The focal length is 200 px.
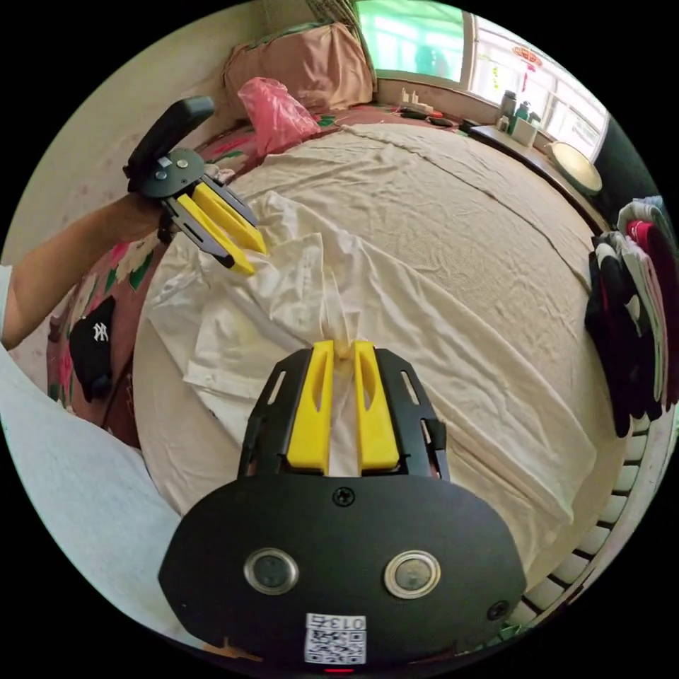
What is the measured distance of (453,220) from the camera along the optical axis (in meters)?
0.223

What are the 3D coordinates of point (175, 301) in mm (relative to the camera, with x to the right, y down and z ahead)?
(-242, -66, 226)

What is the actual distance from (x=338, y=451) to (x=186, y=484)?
198 millimetres

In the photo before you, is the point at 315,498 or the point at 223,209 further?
the point at 223,209

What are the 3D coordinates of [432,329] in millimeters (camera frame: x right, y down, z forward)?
(91, -18, 186)

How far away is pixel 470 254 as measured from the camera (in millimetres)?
206

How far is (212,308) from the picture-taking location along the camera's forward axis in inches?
8.38

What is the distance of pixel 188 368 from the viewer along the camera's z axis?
19.4 cm

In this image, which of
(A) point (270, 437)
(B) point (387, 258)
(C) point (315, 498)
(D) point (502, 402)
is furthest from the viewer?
(B) point (387, 258)

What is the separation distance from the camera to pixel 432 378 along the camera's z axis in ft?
0.571

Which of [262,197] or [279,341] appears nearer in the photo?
[279,341]

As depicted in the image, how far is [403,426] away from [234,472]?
19.1cm

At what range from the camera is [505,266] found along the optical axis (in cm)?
19.9

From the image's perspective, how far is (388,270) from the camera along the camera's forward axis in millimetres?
206

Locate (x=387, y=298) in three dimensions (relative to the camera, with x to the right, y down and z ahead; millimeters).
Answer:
(47, -49, 198)

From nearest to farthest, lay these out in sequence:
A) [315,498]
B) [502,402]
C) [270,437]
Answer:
[315,498] → [270,437] → [502,402]

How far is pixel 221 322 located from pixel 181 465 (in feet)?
0.599

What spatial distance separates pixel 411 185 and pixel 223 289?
12.69 inches

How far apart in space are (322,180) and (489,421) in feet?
1.348

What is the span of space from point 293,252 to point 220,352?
13.7 centimetres

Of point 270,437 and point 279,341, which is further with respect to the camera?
point 279,341

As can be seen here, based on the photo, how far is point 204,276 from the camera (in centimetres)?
22.9

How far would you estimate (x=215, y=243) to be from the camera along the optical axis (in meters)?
0.151
